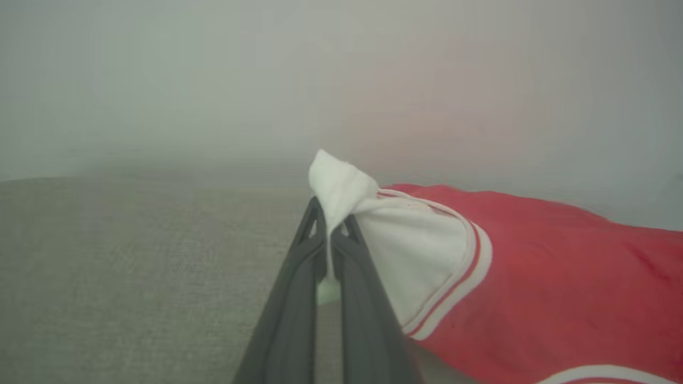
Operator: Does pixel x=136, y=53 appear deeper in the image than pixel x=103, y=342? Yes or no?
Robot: yes
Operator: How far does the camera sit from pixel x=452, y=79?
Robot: 13.4 inches
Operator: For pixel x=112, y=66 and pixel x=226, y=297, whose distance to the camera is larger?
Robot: pixel x=112, y=66
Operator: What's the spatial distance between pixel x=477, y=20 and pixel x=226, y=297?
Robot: 15.1 inches
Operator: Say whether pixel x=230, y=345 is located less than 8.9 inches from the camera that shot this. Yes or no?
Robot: yes
